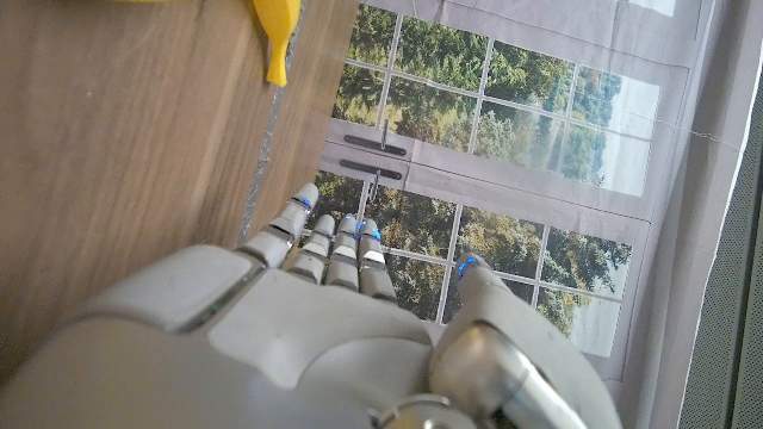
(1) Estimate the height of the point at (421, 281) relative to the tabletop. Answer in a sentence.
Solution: It's 25.1 centimetres up.
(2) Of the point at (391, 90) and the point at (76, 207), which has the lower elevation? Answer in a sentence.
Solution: The point at (76, 207) is lower.
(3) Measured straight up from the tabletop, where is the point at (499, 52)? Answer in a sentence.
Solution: It's 29.9 centimetres up.
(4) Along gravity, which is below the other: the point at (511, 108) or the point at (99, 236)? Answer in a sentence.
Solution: The point at (99, 236) is lower.
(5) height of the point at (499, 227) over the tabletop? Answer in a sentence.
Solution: It's 38.6 centimetres up.
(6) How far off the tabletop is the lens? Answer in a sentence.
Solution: The camera is at 10.7 centimetres.
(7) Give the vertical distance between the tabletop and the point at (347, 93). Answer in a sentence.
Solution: Its height is 1.9 centimetres.
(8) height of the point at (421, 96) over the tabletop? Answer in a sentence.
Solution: Its height is 16.4 centimetres.
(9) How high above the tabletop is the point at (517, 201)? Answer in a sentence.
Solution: Its height is 41.0 centimetres.
